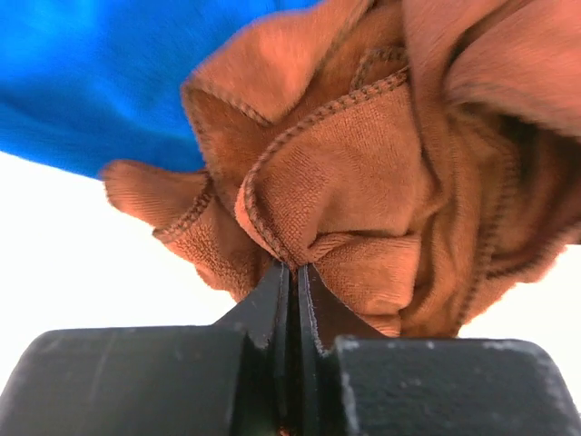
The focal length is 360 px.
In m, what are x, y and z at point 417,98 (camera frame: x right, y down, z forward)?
(0.046, -0.048, 0.136)

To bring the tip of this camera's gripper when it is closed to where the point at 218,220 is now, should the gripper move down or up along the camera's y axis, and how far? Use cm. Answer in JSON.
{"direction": "up", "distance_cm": 1.9}

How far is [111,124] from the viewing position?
156 mm

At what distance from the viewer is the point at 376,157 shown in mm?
140

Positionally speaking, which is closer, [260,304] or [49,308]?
[260,304]

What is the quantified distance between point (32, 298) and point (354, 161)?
0.811 feet

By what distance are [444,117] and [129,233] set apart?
0.665 feet

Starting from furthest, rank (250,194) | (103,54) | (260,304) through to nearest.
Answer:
(103,54) > (250,194) > (260,304)

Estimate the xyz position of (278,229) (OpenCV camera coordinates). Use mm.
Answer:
(-7, 2, 132)

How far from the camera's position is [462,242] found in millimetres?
154

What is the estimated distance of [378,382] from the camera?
0.100 ft

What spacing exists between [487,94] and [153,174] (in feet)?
0.412

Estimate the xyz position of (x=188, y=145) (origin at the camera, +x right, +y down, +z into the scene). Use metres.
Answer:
(-0.050, -0.036, 0.164)

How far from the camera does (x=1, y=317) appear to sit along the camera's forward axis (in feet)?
0.820

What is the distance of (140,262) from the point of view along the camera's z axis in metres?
0.244

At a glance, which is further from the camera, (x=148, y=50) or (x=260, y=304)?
(x=148, y=50)

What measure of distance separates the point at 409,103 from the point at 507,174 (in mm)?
51

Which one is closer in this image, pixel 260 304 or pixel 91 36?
pixel 260 304

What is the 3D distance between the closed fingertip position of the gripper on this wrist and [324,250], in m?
0.017

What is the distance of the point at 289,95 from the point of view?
0.466 ft

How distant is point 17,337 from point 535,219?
330 millimetres

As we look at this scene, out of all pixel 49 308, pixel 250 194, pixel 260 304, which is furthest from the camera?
pixel 49 308

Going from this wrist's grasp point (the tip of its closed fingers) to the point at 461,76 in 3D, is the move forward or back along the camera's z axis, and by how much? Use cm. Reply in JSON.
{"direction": "back", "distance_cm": 3.2}

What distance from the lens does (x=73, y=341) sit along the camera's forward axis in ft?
0.108

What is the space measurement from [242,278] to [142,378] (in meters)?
0.113

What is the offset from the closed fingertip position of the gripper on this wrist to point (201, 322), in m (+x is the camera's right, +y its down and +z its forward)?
(-0.068, 0.052, 0.105)

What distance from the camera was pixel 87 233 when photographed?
0.237 metres
